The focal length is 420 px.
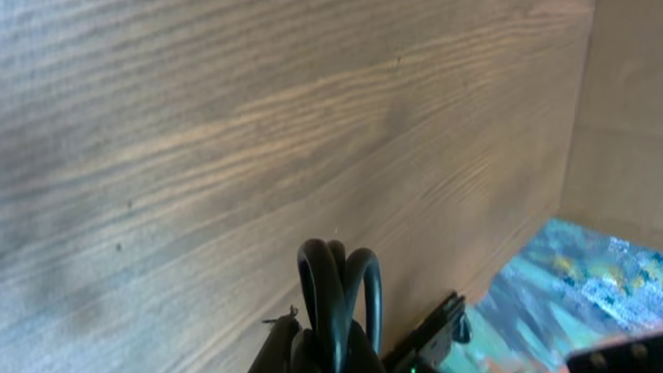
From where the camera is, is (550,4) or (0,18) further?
(550,4)

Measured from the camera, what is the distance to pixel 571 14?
64.3 centimetres

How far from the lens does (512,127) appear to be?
61.0 cm

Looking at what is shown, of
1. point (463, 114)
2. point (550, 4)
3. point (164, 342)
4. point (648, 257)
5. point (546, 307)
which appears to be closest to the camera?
point (164, 342)

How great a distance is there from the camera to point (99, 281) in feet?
0.830

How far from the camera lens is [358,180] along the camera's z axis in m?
0.399

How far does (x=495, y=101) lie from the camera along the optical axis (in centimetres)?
54.9

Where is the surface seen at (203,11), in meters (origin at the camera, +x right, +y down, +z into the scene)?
(-0.077, -0.105, 0.252)

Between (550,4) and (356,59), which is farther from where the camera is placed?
(550,4)

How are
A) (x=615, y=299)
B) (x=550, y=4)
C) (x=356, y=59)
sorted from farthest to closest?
(x=615, y=299)
(x=550, y=4)
(x=356, y=59)

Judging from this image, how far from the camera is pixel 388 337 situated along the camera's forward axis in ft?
1.728

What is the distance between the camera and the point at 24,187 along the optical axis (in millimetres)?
212

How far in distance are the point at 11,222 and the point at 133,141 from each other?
0.073m

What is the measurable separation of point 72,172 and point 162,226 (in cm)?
6.4

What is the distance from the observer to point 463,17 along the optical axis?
44.5 centimetres

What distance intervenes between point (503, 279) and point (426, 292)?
0.628 meters

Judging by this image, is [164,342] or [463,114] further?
[463,114]

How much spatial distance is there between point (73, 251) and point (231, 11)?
0.171 m

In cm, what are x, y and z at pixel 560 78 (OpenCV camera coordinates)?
(37.1, -17.4, 68.7)

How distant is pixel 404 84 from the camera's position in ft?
1.338

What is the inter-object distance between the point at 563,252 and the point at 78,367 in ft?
3.146

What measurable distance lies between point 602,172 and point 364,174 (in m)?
0.617

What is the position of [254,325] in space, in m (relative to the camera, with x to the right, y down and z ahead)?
(-0.065, 0.117, 0.356)
